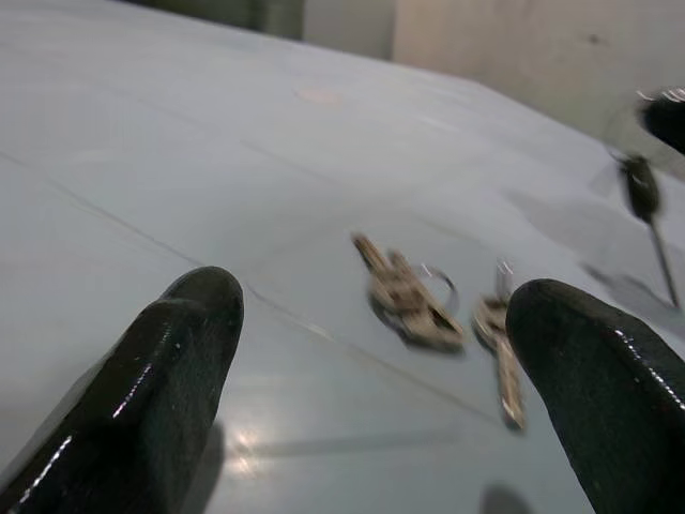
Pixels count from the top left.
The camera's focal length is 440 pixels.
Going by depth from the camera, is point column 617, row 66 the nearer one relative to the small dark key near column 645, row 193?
No
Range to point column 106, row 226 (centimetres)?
About 16.7 cm.
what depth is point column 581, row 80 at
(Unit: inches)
33.6 in.
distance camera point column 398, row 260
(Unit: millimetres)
192 mm.
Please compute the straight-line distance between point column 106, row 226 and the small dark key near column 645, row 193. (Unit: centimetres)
~24.4 cm
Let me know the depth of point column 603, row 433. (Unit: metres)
That's 0.071 m.
